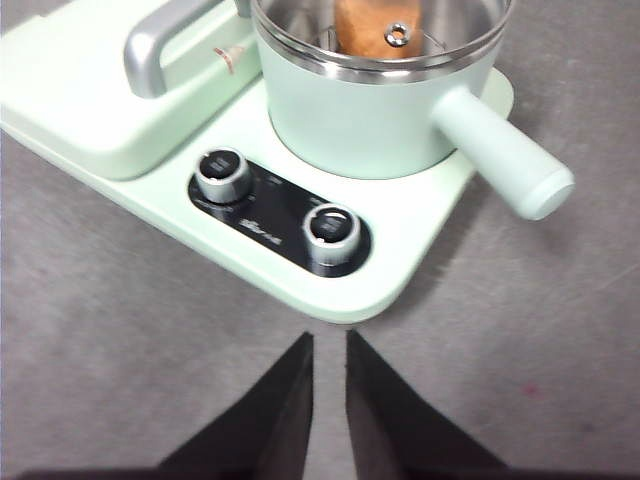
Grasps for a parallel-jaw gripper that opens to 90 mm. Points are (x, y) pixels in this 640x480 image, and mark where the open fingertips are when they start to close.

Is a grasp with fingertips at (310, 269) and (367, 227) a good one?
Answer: Yes

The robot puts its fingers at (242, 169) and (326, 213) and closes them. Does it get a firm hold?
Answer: No

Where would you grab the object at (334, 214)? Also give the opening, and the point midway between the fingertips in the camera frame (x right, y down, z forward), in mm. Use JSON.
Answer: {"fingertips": [[287, 237], [374, 240]], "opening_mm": 54, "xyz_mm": [2, 0, 277]}

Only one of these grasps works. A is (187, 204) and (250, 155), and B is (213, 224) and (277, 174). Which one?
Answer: A

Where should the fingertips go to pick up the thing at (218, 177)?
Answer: [[217, 139], [232, 230]]

